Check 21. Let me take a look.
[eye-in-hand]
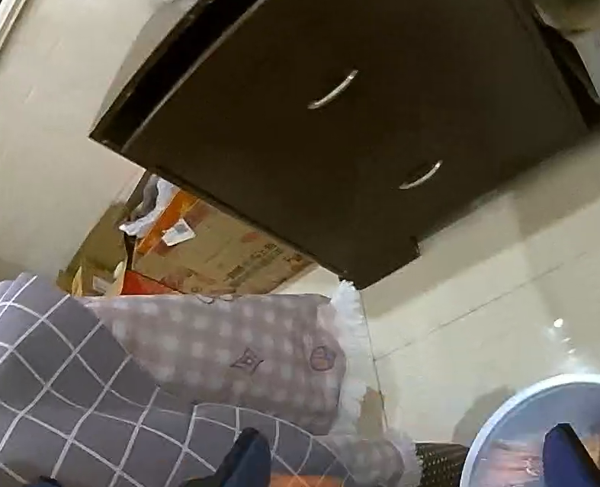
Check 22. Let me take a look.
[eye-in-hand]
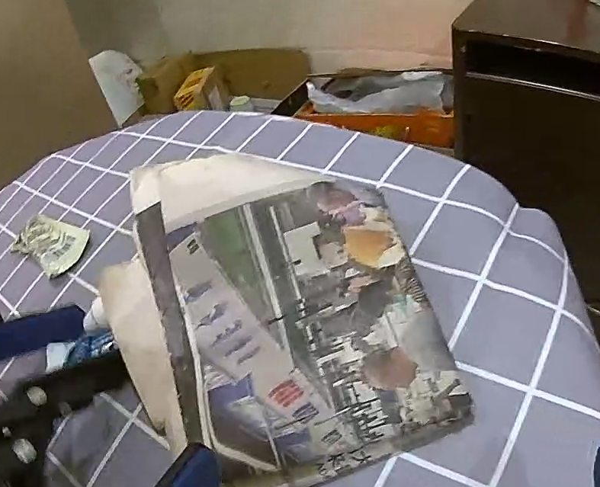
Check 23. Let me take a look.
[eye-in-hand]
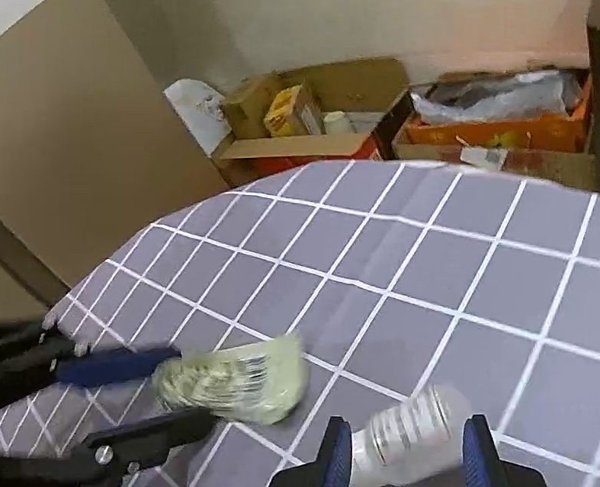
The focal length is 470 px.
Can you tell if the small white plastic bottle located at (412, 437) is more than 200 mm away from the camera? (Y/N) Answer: N
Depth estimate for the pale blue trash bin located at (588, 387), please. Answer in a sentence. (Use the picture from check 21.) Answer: I'd say 379 mm.
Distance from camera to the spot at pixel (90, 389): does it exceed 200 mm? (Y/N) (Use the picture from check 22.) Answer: N
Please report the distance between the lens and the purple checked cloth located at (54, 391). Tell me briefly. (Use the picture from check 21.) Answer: Roughly 261 mm.
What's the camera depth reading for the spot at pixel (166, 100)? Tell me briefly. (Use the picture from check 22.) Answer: About 1233 mm from the camera.
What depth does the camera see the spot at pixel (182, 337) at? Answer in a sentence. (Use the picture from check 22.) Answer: The spot at pixel (182, 337) sits about 171 mm away.
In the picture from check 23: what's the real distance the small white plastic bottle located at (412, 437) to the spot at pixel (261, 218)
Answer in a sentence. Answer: My estimate is 172 mm.
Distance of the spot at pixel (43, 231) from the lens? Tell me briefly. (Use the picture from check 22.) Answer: Depth: 279 mm.
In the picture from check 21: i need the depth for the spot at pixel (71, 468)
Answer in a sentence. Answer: It's 214 mm away.
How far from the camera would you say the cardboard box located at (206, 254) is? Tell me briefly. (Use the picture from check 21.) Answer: 1096 mm.
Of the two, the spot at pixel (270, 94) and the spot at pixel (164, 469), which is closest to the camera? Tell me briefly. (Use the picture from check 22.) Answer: The spot at pixel (164, 469), it seems.
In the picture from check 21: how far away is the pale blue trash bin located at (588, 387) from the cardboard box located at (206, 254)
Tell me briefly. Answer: 879 mm or so.
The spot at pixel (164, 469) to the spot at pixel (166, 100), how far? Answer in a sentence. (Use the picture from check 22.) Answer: It's about 1222 mm.
